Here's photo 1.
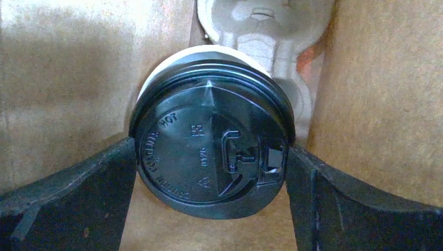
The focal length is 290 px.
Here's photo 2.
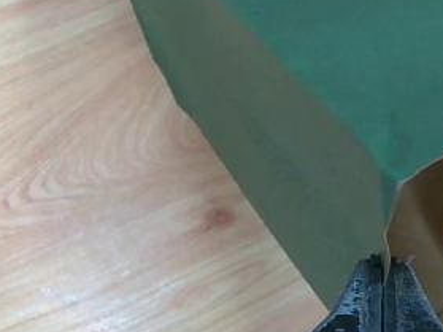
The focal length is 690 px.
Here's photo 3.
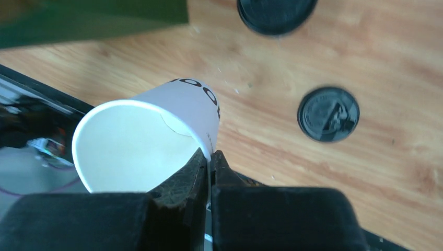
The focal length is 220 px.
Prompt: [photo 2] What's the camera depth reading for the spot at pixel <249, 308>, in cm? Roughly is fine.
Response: 39

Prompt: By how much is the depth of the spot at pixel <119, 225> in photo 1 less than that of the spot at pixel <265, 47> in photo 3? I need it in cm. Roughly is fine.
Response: 24

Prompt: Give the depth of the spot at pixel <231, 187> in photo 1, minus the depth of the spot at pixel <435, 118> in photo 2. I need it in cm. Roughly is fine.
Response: 3

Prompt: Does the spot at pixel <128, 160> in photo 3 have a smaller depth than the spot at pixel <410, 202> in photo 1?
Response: No

